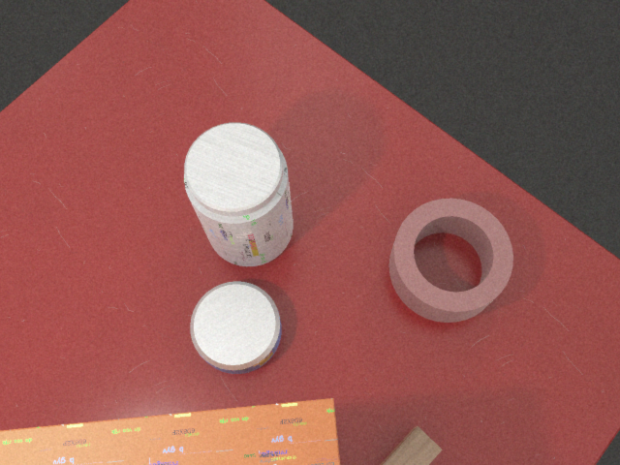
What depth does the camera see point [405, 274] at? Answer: Estimated at 0.632 meters.
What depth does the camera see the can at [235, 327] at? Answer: Estimated at 0.631 meters.
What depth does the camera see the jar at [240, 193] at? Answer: Estimated at 0.550 meters.
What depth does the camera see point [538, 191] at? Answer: Estimated at 1.697 meters.
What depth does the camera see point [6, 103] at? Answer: Estimated at 1.801 meters.
